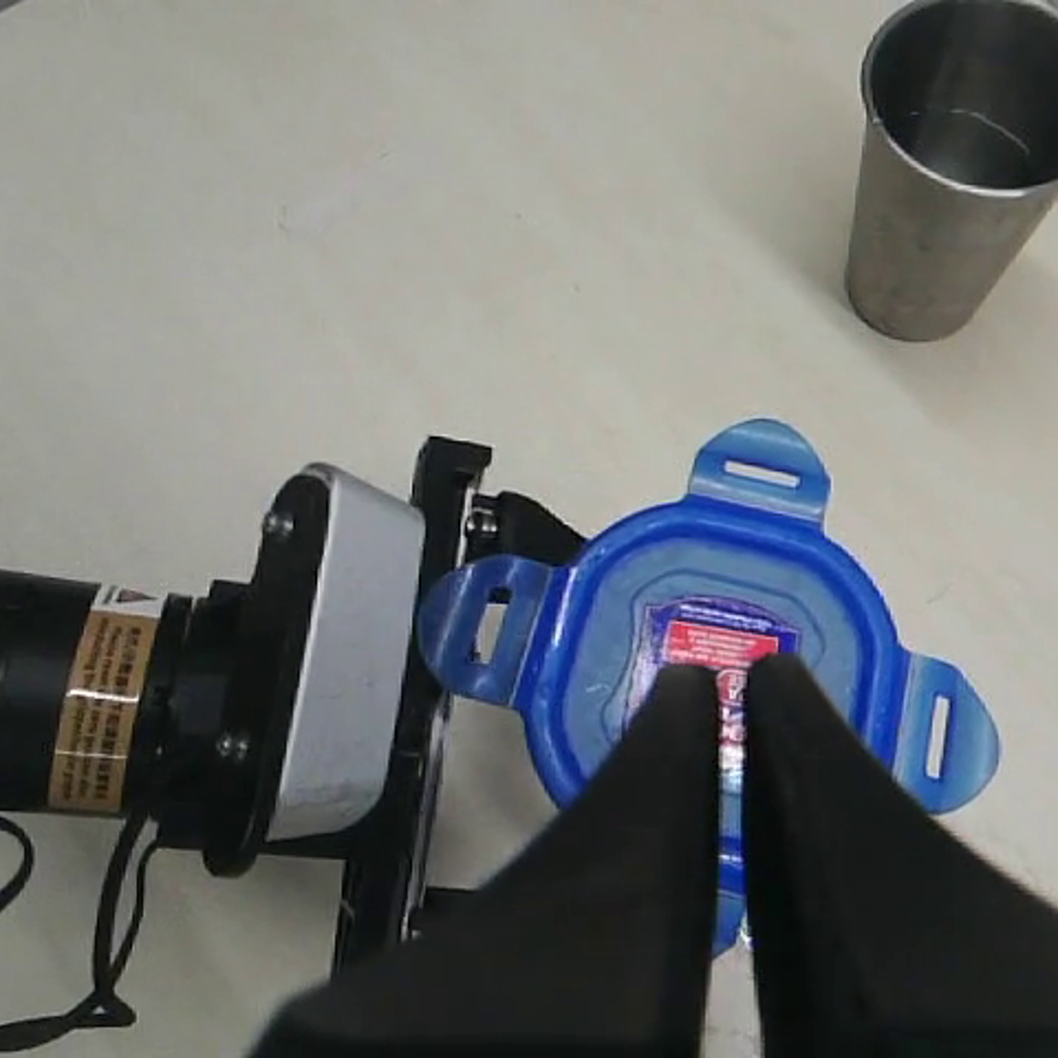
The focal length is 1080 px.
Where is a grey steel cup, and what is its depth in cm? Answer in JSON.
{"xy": [990, 98], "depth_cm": 41.6}
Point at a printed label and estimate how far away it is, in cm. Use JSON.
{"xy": [93, 721], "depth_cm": 21.4}
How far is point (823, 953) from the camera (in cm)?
6.3
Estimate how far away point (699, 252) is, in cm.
49.1
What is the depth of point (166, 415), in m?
0.448
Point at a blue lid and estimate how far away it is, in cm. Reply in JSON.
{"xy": [721, 578], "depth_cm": 24.6}
